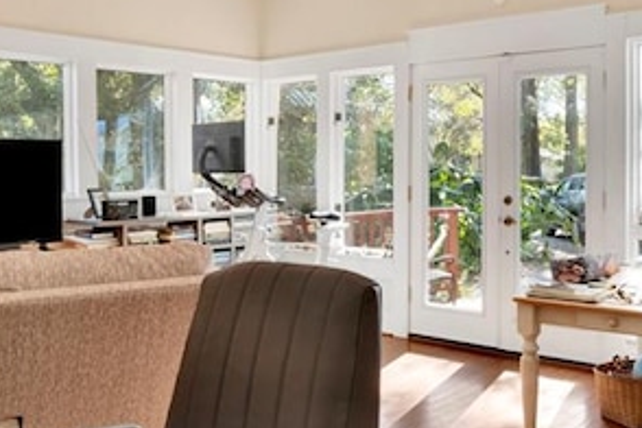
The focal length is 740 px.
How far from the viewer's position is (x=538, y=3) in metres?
4.80

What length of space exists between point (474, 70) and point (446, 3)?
598mm

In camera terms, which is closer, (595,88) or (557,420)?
(557,420)

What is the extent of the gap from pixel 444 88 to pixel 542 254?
1.44 meters

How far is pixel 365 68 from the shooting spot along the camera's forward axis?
5.89m

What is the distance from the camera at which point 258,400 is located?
1505 millimetres

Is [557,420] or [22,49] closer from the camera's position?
[557,420]

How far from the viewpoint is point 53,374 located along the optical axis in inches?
98.3

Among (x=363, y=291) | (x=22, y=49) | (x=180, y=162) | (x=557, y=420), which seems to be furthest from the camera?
(x=180, y=162)

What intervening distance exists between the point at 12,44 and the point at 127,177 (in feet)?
4.25

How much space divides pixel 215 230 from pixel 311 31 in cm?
185

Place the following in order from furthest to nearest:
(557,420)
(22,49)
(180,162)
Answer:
(180,162), (22,49), (557,420)

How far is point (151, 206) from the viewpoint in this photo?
18.9 ft

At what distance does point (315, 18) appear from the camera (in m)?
6.29

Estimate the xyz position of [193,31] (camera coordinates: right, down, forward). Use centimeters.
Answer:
(-103, -153, 632)

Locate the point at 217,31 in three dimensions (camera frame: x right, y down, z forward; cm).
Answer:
(-86, -157, 647)

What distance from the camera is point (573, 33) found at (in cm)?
460

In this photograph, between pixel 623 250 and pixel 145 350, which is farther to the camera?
pixel 623 250

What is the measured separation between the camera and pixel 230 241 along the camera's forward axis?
20.5ft

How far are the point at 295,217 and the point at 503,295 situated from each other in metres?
2.16

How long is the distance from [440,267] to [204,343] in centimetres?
406

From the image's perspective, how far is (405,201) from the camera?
5.67 meters

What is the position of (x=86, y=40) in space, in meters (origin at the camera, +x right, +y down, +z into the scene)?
(-1.67, -1.27, 5.62)
